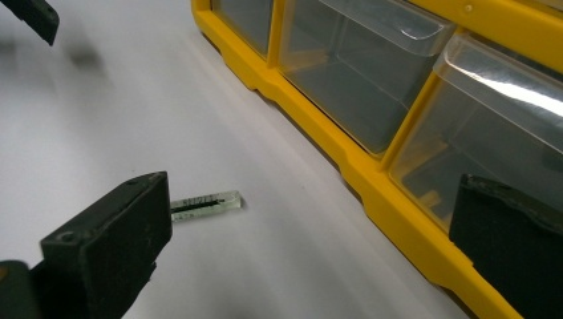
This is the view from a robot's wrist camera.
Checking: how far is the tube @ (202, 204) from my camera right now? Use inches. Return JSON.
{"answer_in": 6.2}
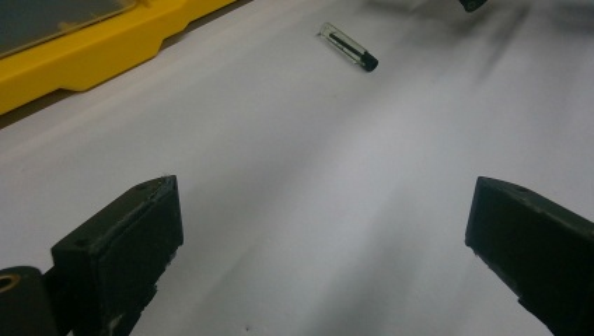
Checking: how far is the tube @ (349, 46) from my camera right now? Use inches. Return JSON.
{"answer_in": 8.2}
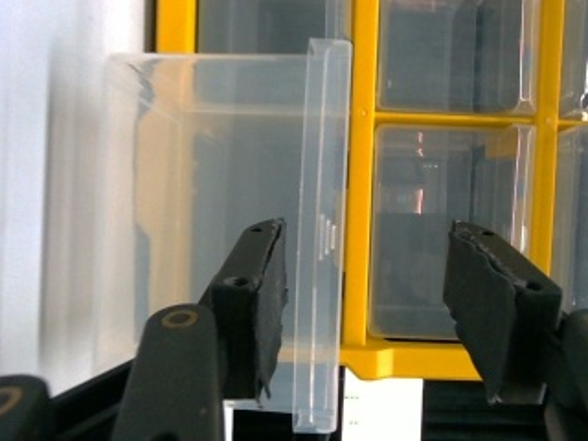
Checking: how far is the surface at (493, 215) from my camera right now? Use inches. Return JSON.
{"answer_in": 8.1}
